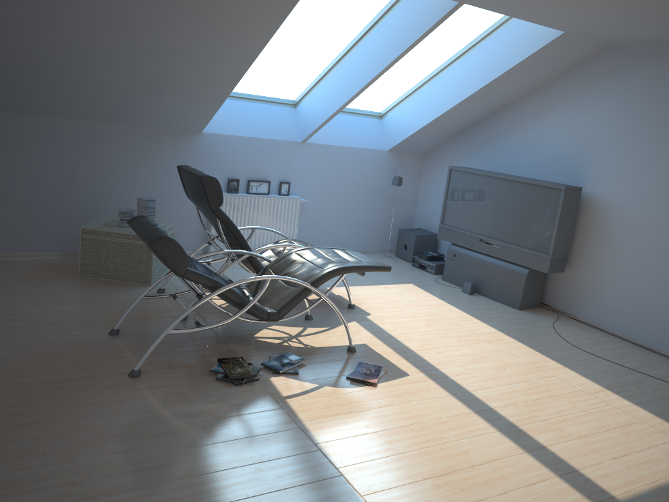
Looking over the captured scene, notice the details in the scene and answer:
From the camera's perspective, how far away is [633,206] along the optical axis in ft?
19.2

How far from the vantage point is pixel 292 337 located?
16.0 ft

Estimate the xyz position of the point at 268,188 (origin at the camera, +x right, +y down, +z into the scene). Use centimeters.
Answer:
(-84, -80, 745)

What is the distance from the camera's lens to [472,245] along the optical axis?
23.2 ft

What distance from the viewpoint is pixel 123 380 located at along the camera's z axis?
3.80 meters

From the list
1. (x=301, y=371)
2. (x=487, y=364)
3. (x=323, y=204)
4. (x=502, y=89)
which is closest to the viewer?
(x=301, y=371)

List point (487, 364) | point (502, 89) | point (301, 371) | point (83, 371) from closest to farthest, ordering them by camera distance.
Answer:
point (83, 371) < point (301, 371) < point (487, 364) < point (502, 89)

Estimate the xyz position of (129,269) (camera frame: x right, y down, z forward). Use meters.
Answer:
(-2.04, 0.19, 5.76)

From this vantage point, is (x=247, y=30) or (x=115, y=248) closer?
(x=247, y=30)

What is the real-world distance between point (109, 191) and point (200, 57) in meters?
2.10

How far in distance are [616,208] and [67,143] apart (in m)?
5.83

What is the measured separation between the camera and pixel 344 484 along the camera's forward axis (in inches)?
118

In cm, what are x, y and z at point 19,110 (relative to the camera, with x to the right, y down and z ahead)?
(-318, -142, 585)

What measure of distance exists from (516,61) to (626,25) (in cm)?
130

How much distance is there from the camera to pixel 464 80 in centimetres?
694

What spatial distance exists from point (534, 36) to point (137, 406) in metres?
5.22

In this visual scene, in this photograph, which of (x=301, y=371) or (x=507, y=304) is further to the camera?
(x=507, y=304)

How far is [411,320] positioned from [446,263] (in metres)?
1.89

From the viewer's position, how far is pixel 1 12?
439 centimetres

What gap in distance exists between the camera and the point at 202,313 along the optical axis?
17.1ft

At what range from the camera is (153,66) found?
17.7ft

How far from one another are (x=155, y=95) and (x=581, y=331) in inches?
197

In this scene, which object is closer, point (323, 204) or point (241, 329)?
point (241, 329)
